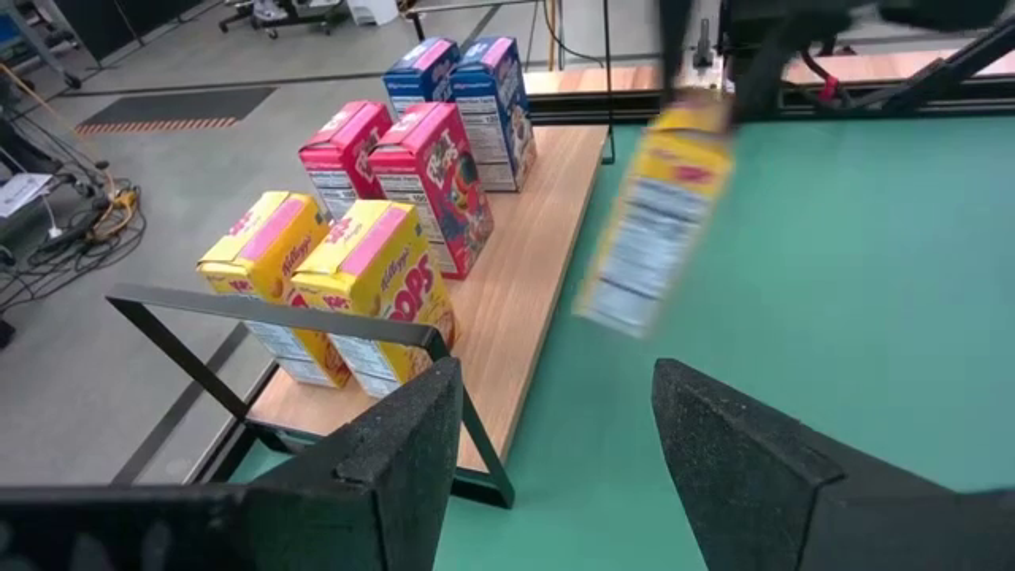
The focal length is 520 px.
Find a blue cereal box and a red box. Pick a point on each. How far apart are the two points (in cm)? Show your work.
Blue cereal box: at (487, 84), depth ≈ 42.3 cm
Red box: at (421, 157), depth ≈ 35.2 cm
Difference across the image ≈ 8.9 cm
Depth difference = 42.3 - 35.2 = 7.1 cm
Straight-line distance = sqrt(difference across the image^2 + depth difference^2) = sqrt(8.9^2 + 7.1^2) = 11.4 cm
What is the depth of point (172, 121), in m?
3.202
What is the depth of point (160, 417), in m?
1.566
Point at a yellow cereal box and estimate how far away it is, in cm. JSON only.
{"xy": [248, 264], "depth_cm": 29.0}
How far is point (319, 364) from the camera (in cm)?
34.7
